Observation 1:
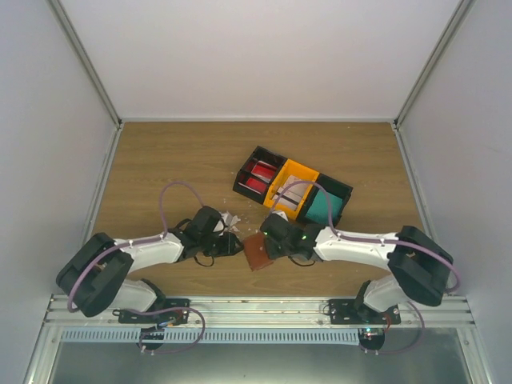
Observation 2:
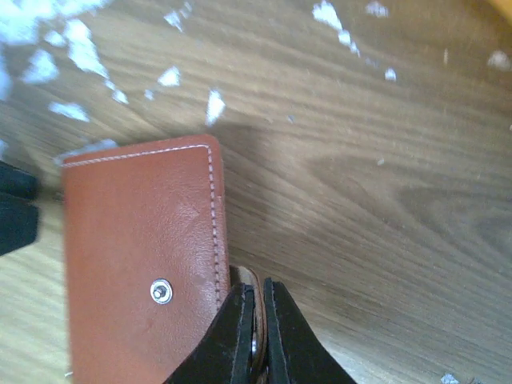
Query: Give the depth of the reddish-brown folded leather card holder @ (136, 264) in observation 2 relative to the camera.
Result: 110 mm
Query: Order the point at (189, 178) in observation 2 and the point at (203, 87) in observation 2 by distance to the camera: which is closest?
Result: the point at (189, 178) in observation 2
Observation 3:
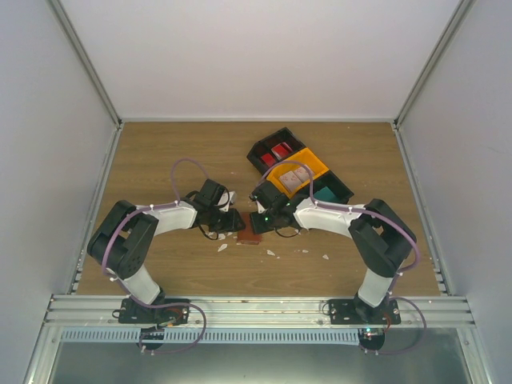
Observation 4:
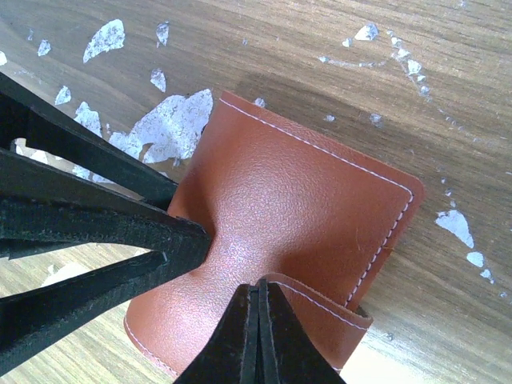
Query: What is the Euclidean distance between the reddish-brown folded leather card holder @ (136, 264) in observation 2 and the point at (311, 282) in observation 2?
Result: 67 mm
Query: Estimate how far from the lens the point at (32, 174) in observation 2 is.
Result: 146 mm
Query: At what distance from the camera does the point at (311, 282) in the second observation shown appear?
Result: 125 mm
